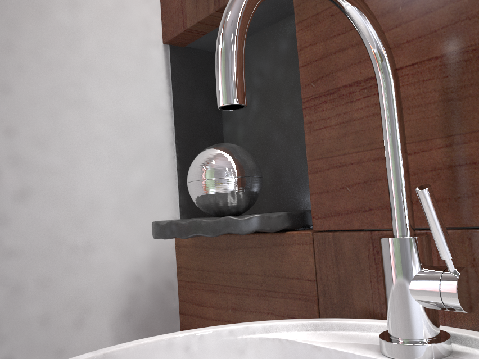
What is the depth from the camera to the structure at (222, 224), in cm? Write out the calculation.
Opposite edges: (151, 230), (312, 219)
True size parallel to the image plane: about 22.3 cm
Size in pixels = sqrt((312 - 151)^2 + (230 - 219)^2) = 161 px
Focal length: about 500 px
Distance = focal length * true size / size in pixels = 500 * 22.3 / 161 = 69.3 cm
